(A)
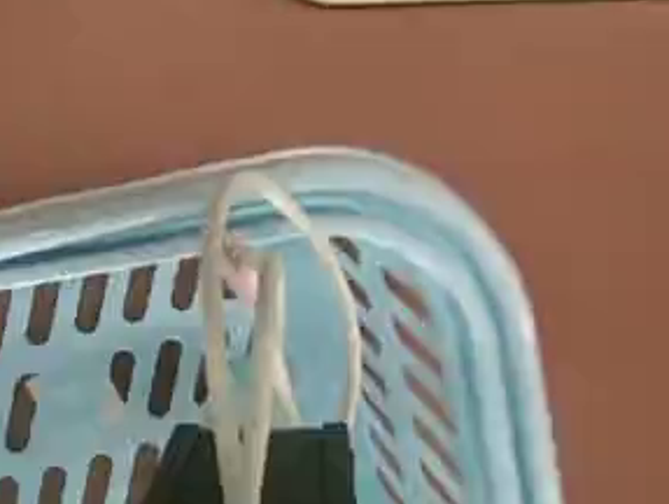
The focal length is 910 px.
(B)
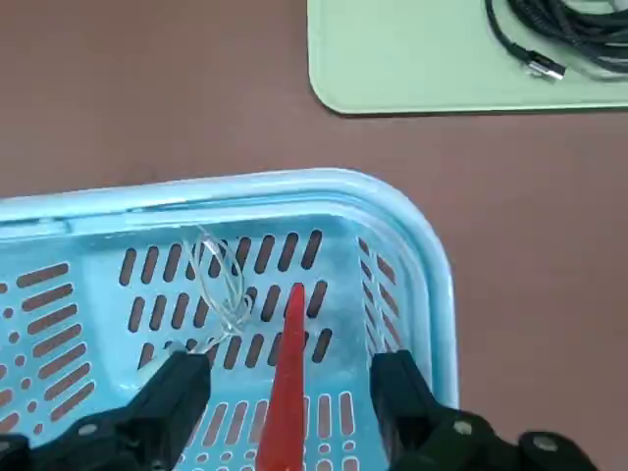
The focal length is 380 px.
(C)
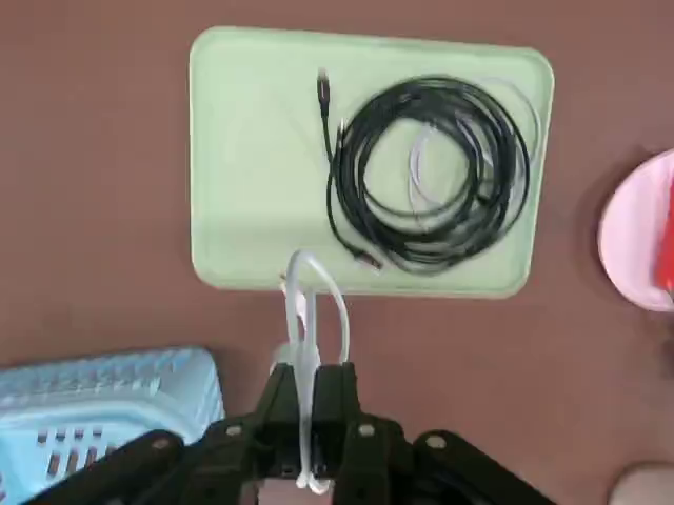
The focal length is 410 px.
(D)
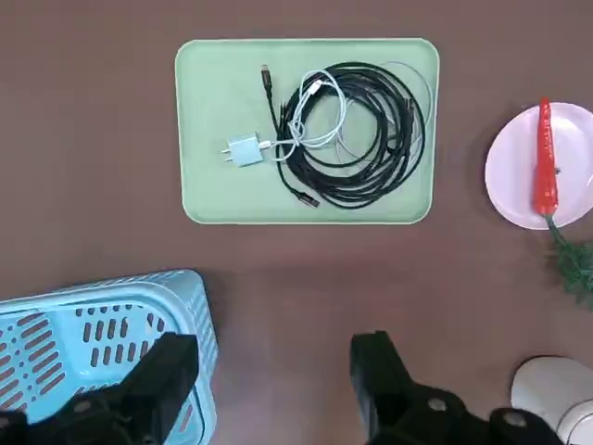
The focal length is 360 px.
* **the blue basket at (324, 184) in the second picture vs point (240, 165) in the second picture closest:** The blue basket at (324, 184) in the second picture.
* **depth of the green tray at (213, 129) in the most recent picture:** 54 cm.
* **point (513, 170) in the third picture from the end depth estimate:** 33 cm.
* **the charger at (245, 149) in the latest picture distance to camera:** 54 cm.
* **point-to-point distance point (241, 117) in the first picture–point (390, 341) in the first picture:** 13 cm.
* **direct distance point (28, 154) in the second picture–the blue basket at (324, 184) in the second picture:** 33 cm.
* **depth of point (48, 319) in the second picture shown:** 33 cm.
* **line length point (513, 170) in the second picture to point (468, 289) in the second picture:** 11 cm.
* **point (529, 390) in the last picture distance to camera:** 55 cm.
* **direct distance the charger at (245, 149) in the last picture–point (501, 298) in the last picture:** 47 cm.
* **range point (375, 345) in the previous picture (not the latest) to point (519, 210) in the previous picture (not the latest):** 22 cm.
